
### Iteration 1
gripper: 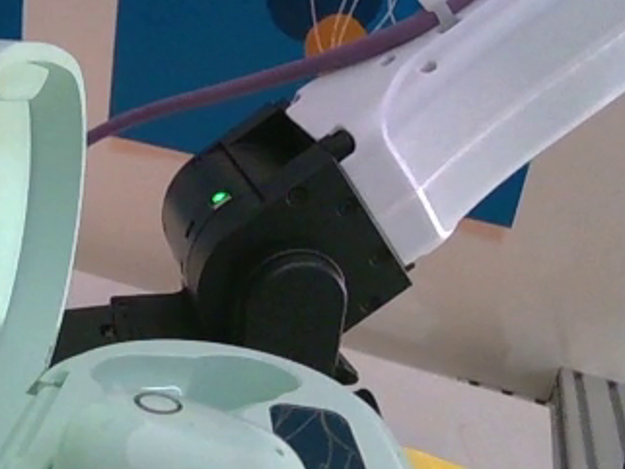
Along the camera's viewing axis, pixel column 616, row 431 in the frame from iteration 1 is 690 mm out.

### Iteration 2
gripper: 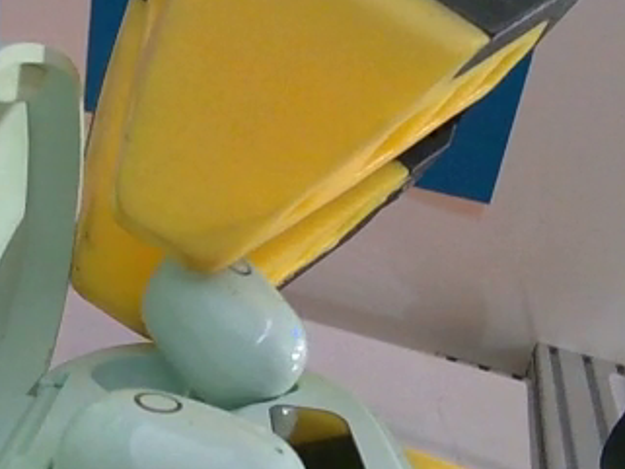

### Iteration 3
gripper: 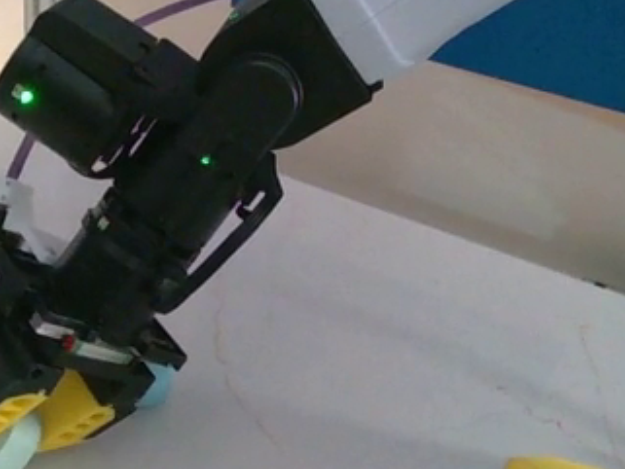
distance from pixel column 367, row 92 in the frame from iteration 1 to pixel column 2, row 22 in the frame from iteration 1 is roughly 663 mm
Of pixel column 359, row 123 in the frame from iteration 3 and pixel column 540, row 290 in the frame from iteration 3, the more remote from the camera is pixel column 359, row 123 in the frame from iteration 3.
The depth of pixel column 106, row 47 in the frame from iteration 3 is 328 mm.
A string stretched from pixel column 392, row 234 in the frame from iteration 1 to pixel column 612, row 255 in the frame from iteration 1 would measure 534 mm.
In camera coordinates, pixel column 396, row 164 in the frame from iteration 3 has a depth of 799 mm.
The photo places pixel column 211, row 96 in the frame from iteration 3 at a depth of 318 mm.
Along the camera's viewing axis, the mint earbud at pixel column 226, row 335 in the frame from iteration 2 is 84 mm out.
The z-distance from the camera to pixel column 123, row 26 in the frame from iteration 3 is 349 mm.
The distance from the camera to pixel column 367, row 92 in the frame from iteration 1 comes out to 253 mm.
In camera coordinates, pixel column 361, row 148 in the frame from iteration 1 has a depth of 239 mm.
